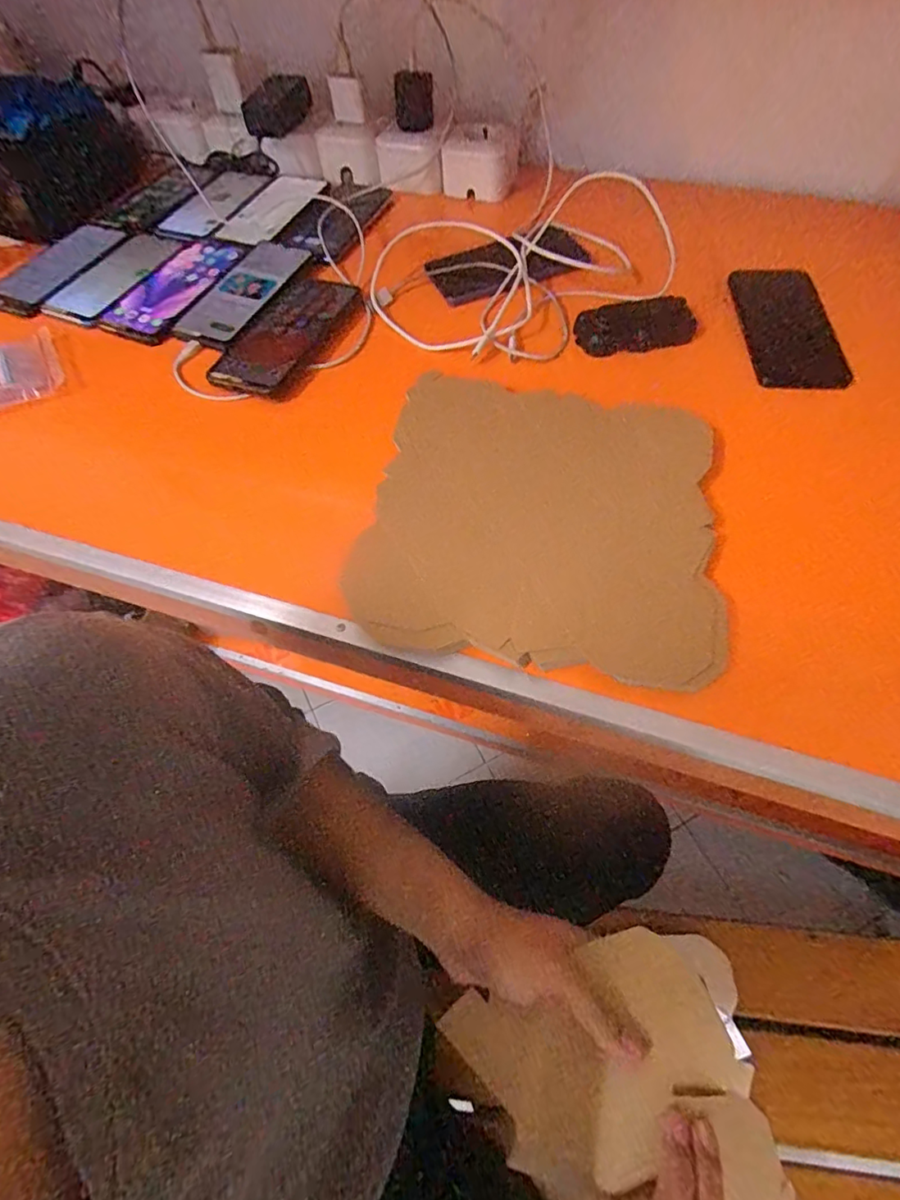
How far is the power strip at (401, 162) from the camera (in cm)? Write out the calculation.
Opposite edges: (169, 148), (519, 162)
Physical size across the line of sight ≈ 43.4 cm
Size in the image = √((519 − 169)² + (162 − 148)²) = 350 px
Focal length ≈ 530 px
Distance from the camera = focal length × physical size ÷ size in the image = 530 × 43.4 ÷ 350 = 65.7 cm
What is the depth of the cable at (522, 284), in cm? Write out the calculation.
Opposite edges: (372, 314), (669, 222)
Physical size across the line of sight ≈ 31.4 cm
Size in the image = √((669 − 372)² + (314 − 222)²) = 311 px
Distance from the camera = focal length × physical size ÷ size in the image = 530 × 31.4 ÷ 311 = 53.5 cm
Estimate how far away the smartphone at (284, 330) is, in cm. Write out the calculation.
Opposite edges: (338, 282), (237, 392)
Physical size across the line of sight ≈ 14.6 cm
Size in the image = √((338 − 237)² + (392 − 282)²) = 149 px
Distance from the camera = focal length × physical size ÷ size in the image = 530 × 14.6 ÷ 149 = 51.9 cm
